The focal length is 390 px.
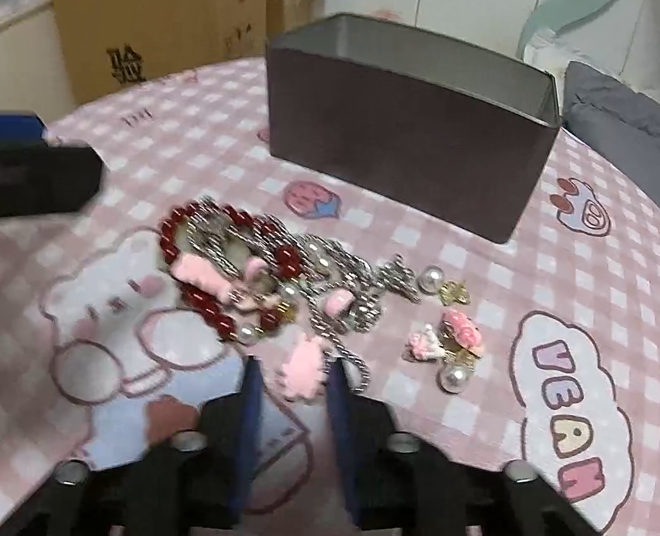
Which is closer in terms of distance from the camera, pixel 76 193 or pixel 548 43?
pixel 76 193

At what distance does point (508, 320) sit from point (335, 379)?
0.087 meters

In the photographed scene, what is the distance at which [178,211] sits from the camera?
159 millimetres

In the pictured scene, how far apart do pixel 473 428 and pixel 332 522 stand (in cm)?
5.7

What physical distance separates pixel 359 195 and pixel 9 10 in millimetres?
1066

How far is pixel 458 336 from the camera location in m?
0.135

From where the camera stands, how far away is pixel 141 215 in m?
0.177

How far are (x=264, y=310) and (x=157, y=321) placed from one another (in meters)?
0.043

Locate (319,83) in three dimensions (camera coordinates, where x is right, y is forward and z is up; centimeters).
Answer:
(-0.4, 17.0, 8.6)

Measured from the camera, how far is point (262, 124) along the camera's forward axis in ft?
0.781

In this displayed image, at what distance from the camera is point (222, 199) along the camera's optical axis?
0.616 ft

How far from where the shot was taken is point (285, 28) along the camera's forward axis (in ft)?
3.177

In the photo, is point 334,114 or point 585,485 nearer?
point 585,485

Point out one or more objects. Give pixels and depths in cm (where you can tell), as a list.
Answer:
- silver chain (345,264)
- red bead bracelet (170,233)
- pearl earrings (452,347): 14.1 cm
- tin (408,163): 17.8 cm
- pink charm (302,366): 13.2 cm

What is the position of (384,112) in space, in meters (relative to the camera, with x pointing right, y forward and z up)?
(0.025, 0.165, 0.069)

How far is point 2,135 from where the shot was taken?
0.105 metres

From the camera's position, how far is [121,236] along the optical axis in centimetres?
16.6

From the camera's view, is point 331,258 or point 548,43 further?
point 548,43
